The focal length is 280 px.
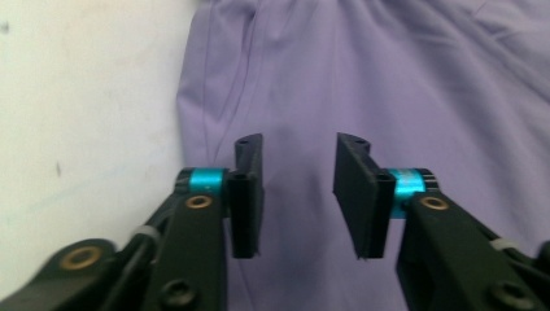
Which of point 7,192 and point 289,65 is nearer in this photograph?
point 7,192

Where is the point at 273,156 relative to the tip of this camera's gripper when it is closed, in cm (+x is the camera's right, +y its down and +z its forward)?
(-1.1, -0.7, 0.9)

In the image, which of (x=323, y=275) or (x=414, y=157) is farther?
(x=414, y=157)

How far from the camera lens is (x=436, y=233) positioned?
6.2 cm

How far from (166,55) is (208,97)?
0.130 feet

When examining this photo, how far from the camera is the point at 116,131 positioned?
0.418ft

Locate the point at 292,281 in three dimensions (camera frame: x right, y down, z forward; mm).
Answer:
(6, 47, 104)

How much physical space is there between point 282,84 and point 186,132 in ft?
0.18

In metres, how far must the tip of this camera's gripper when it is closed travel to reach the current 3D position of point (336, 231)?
0.03

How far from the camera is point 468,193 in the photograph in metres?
0.12

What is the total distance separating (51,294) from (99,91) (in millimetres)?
116

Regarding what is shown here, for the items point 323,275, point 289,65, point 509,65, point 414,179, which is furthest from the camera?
point 509,65

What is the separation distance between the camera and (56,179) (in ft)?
0.37

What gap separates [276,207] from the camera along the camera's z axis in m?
0.12

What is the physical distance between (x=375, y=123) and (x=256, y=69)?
7.1 cm

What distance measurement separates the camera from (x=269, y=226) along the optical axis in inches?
4.47

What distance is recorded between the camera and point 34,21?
6.21 inches

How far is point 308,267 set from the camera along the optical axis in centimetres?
10.7

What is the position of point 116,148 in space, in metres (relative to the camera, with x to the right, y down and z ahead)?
(-0.070, -0.003, 0.123)

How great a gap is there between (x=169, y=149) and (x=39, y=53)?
0.306ft

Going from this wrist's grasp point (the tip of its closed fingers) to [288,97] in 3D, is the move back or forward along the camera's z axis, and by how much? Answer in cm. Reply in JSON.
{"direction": "forward", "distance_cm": 2.5}

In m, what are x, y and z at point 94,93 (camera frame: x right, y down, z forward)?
(-0.089, -0.030, 0.137)

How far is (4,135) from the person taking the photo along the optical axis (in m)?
0.12

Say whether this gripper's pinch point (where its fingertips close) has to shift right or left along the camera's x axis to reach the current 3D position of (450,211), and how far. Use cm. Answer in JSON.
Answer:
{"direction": "right", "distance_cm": 3.4}

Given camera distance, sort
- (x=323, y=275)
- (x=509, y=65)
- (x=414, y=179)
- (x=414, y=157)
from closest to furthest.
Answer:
1. (x=414, y=179)
2. (x=323, y=275)
3. (x=414, y=157)
4. (x=509, y=65)

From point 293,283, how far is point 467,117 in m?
0.13

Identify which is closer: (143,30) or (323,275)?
(323,275)
